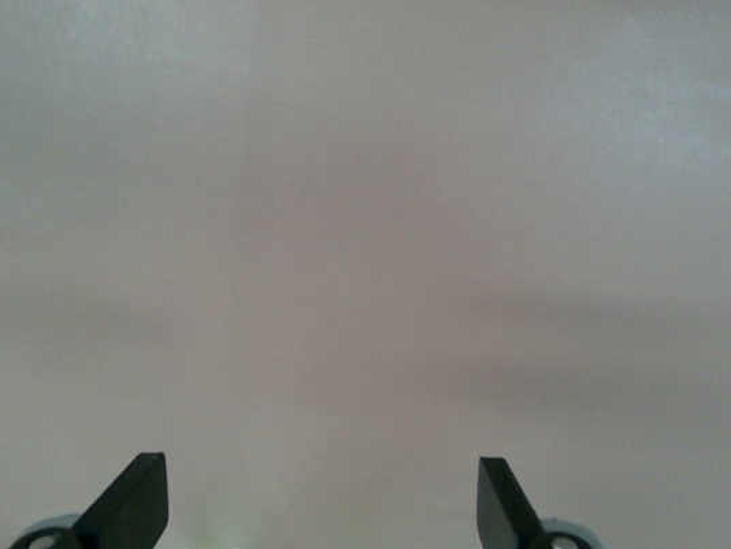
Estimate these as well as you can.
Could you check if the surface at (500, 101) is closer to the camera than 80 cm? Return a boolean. true
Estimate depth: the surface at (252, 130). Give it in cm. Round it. 54 cm
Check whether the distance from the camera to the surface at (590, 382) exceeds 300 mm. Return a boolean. true
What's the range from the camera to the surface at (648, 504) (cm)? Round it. 64 cm
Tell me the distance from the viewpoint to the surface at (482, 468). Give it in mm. 142 mm
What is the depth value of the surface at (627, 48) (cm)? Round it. 52 cm
